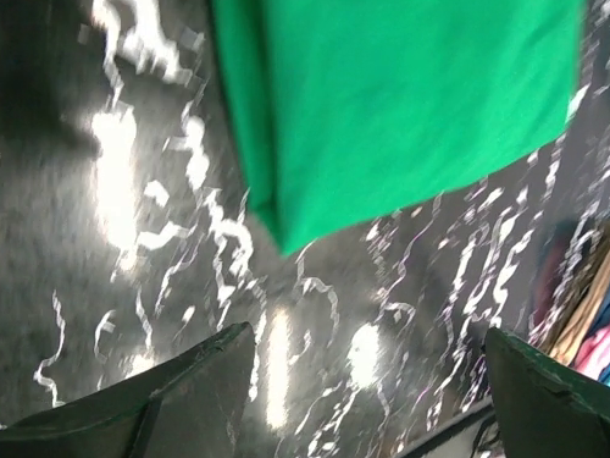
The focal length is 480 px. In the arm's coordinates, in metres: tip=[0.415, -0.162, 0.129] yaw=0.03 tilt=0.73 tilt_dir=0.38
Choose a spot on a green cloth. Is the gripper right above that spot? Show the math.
Green cloth: at (381, 90)
Spot straight below the gripper: (215, 198)
Error right in the image ≈ 0.060 m
Error up in the image ≈ 0.048 m
Image right, in the arm's axes = (cos(yaw), sin(yaw)) = (cos(0.03), sin(0.03)) = (1.000, 0.030)
Image up, in the arm's axes = (-sin(yaw), cos(yaw)) = (-0.030, 1.000)
Move = error right × image right + error up × image up = 0.060 × (1.000, 0.030) + 0.048 × (-0.030, 1.000) = (0.059, 0.050) m
New position = tip + move = (0.415, -0.162) + (0.059, 0.050) = (0.474, -0.112) m
Length of the move = √(0.059² + 0.050²) = 0.077 m
Lined up (within 0.02 m)? 0.077 ≥ 0.02, so no
